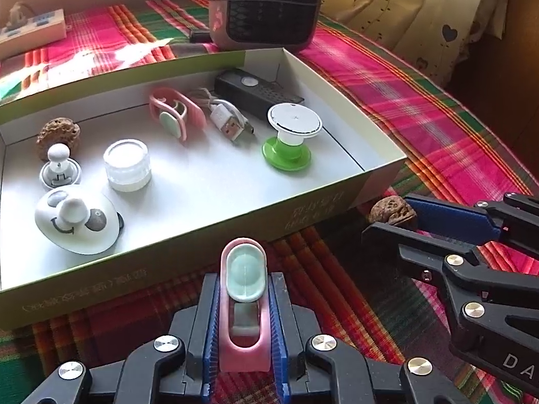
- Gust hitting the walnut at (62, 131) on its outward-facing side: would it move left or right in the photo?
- Right.
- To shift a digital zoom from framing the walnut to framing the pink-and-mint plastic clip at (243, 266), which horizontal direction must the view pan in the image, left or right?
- Right.
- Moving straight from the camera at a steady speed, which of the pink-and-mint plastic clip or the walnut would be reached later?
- The walnut.
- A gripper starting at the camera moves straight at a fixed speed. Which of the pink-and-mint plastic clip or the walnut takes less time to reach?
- The pink-and-mint plastic clip.
